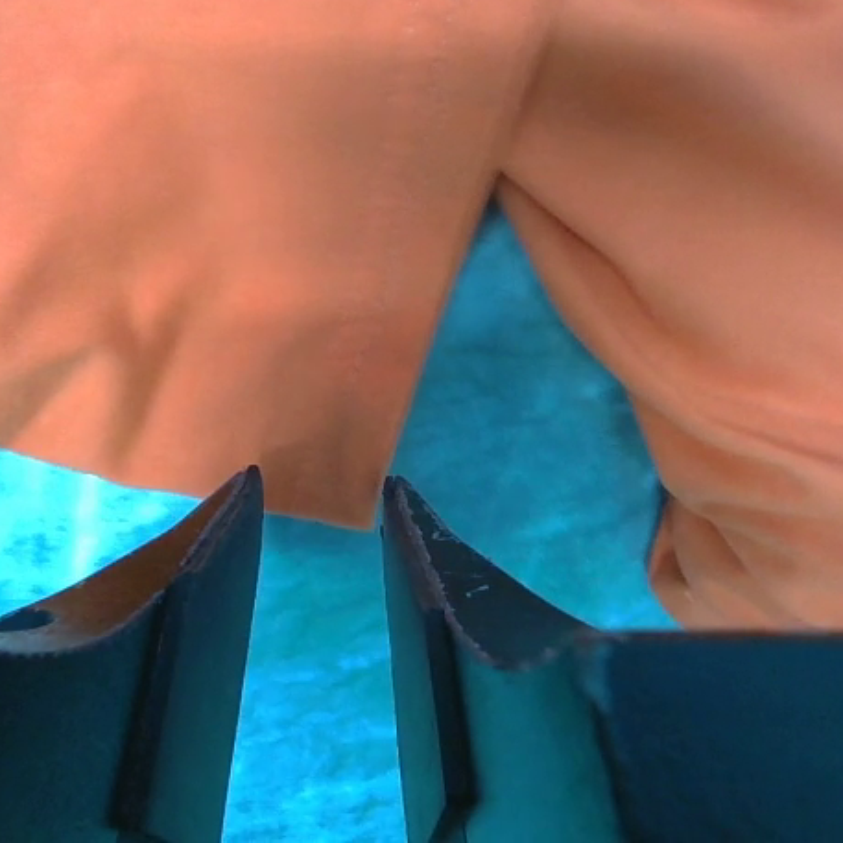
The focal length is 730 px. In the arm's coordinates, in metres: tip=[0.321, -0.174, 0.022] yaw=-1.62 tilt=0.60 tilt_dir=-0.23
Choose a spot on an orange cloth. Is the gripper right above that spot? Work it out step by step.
Orange cloth: at (124, 220)
Where the gripper would land: (317, 472)
Offset right in the image ≈ -0.037 m
Offset up in the image ≈ 0.053 m
Image right, in the arm's axes = (cos(yaw), sin(yaw)) = (cos(-1.62), sin(-1.62)) = (-0.049, -0.999)
Image up, in the arm's axes = (-sin(yaw), cos(yaw)) = (0.999, -0.049)
Move = offset right * image right + offset up * image up = -0.037 * (-0.049, -0.999) + 0.053 * (0.999, -0.049) = (0.055, 0.034) m
Target = tip + move = (0.321, -0.174) + (0.055, 0.034) = (0.376, -0.140) m
Distance to move = sqrt(0.055^2 + 0.034^2) = 0.065 m
Lined up (within 0.02 m)? 0.065 >= 0.02, so no
